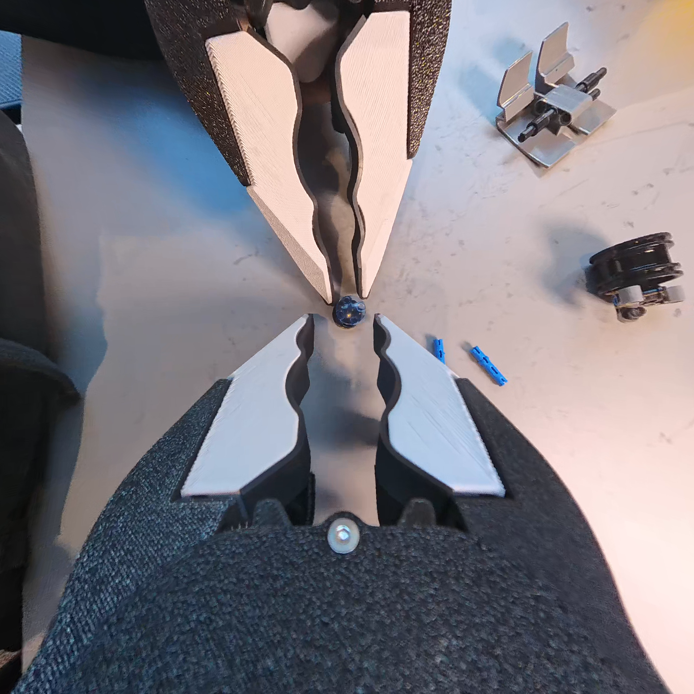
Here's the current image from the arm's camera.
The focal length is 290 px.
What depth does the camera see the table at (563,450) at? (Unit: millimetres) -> It's roughly 150mm from the lens.
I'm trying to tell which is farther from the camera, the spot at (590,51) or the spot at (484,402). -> The spot at (590,51), it's more distant.
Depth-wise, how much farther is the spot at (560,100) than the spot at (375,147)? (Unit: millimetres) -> My estimate is 50mm.
